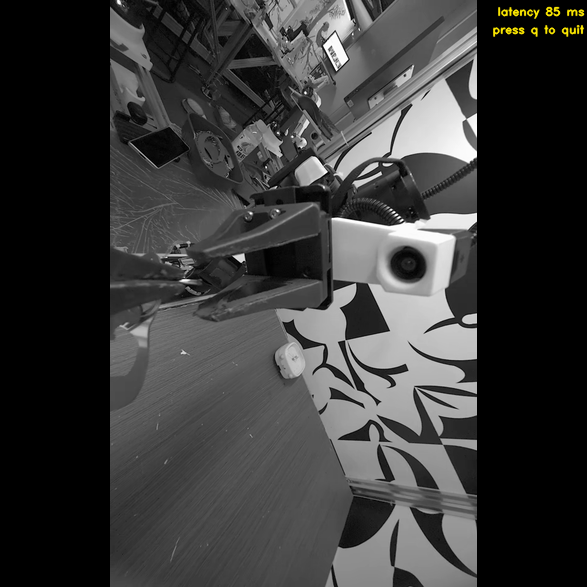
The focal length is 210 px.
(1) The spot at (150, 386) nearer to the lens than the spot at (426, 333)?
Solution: yes
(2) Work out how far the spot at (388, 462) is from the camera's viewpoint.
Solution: 25.3 in
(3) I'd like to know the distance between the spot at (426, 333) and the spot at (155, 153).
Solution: 32.7 in
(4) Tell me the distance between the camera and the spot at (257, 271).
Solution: 7.0 in
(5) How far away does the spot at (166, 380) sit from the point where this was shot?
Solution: 15.5 in
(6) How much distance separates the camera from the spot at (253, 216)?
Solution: 6.0 in
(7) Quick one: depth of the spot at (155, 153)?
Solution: 21.4 in
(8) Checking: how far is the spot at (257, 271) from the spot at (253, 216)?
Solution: 1.9 in
